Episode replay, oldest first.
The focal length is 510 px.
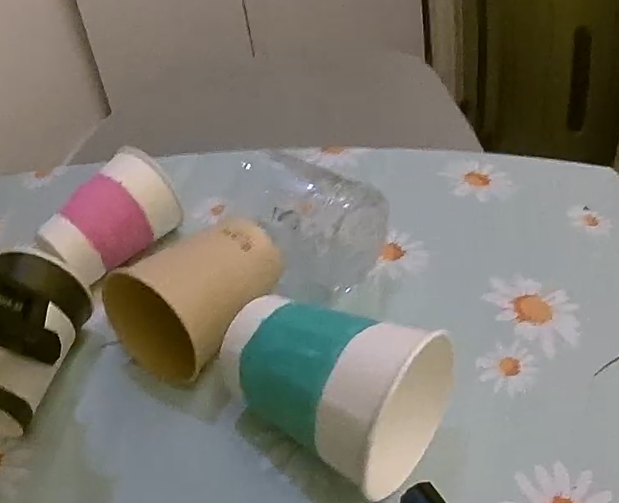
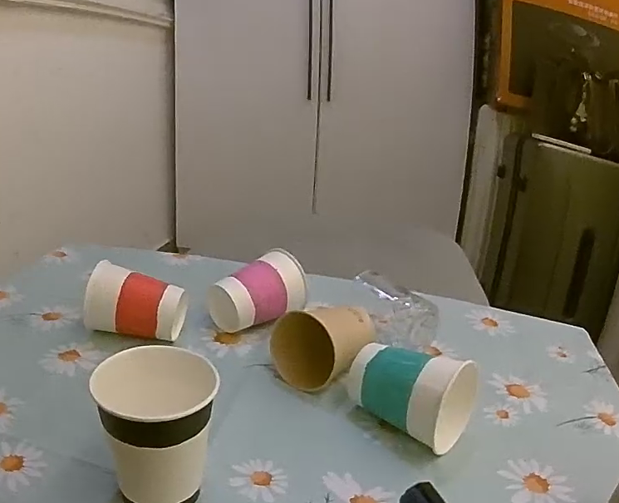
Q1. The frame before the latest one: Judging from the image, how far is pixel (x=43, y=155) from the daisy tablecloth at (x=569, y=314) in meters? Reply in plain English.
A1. Somewhere around 1.333 m.

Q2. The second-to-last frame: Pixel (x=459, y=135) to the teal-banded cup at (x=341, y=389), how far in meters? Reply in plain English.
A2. Estimated: 0.493 m.

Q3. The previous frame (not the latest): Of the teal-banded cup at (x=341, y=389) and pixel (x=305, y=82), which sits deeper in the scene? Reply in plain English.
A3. Pixel (x=305, y=82) is more distant.

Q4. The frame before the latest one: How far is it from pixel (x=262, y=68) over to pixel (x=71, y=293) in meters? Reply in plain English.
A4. ~0.654 m

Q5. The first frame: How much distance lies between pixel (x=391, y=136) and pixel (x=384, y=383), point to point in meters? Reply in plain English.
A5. That's roughly 0.461 m.

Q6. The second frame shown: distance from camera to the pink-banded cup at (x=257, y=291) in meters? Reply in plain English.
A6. 0.507 m.

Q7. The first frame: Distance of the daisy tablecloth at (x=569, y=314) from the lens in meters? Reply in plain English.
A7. Its depth is about 0.290 m.

